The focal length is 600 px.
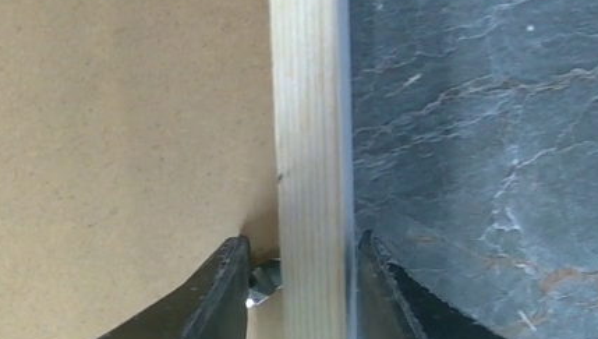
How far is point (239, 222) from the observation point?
0.154 meters

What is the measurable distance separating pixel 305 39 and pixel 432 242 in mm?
61

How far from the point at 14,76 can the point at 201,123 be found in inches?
2.00

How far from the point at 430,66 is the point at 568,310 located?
2.81 inches

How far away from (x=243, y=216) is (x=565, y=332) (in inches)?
3.46

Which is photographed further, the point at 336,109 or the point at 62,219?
the point at 62,219

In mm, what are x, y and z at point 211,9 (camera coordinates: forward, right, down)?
(145, -21, -38)

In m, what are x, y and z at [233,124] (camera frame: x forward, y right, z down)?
(0.149, -0.016, -0.011)

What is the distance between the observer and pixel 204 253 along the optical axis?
15.7 cm

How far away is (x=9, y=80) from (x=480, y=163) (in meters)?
0.122

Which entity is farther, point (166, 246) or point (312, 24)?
point (166, 246)

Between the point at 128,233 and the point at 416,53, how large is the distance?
87mm

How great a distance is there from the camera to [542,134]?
145 mm

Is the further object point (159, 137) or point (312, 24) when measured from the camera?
point (159, 137)

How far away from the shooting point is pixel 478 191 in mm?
150

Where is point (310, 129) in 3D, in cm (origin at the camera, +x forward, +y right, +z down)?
(13.6, 0.3, -0.9)

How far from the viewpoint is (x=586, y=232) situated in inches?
5.79

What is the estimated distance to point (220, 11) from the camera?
145mm

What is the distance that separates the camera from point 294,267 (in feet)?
0.469

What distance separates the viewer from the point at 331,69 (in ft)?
0.435

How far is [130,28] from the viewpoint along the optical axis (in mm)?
149
